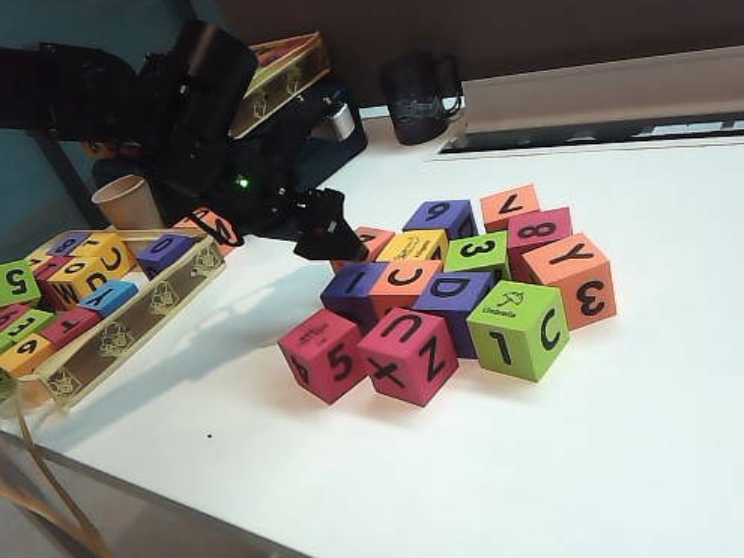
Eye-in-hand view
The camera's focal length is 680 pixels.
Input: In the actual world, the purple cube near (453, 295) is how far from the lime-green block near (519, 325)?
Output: roughly 7.2 cm
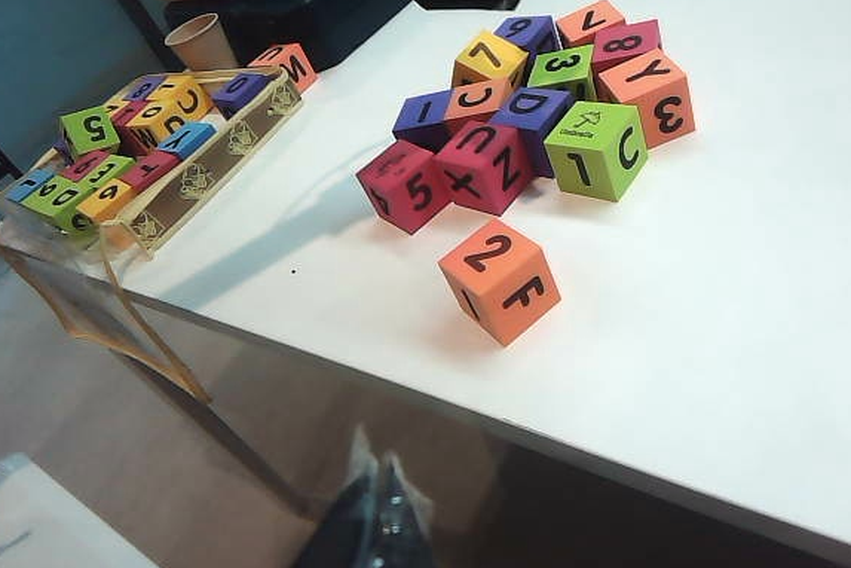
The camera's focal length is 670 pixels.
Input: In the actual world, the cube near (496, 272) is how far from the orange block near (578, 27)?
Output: roughly 28.8 cm
